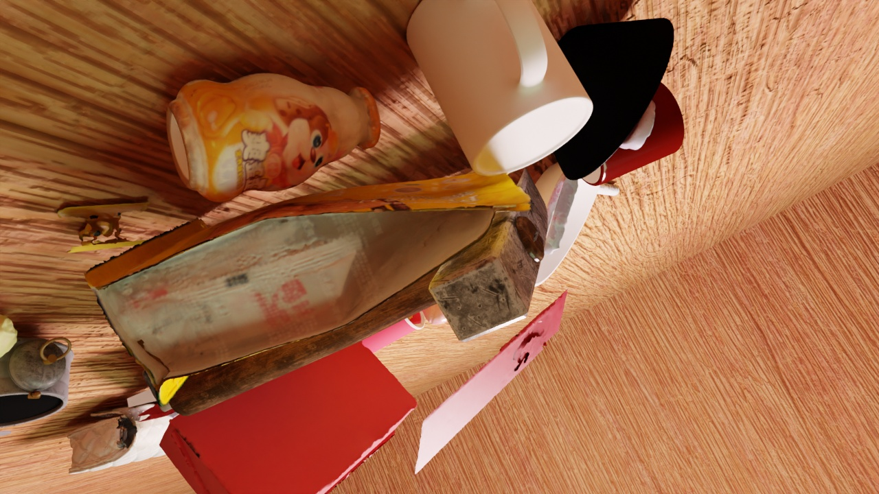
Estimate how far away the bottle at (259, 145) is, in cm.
34.2
